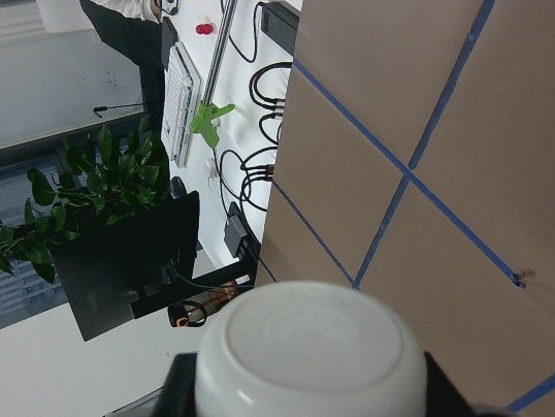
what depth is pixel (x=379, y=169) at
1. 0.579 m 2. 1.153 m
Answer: 1.
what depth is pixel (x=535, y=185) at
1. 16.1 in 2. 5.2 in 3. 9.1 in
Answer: 1.
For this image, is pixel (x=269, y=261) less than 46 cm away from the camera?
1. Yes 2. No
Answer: 2.
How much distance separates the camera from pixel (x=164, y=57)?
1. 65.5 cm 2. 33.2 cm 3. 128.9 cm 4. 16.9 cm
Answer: 3.
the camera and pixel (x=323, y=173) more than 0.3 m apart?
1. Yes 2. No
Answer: 1.
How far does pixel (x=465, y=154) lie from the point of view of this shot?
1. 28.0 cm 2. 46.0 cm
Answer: 2.
